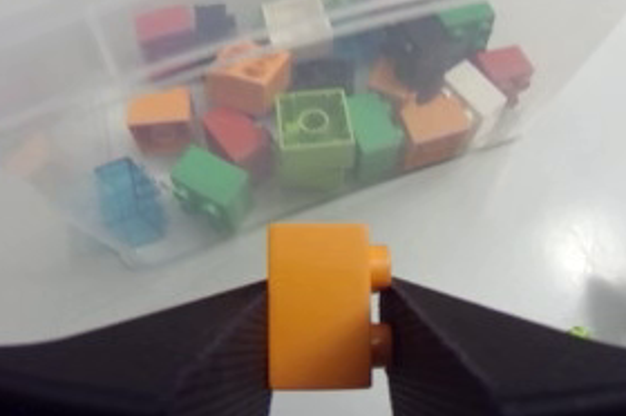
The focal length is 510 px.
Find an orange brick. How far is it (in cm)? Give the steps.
Location: (323, 294)
Edges: (328, 224), (328, 390)
Span in pixels = 390 - 224 = 166 px
Real span: about 3.1 cm
Depth = focal length * real span / span in pixels = 510 * 3.1 / 166 = 9.5 cm
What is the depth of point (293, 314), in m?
0.087
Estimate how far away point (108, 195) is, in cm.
15.7
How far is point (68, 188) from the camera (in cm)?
14.3
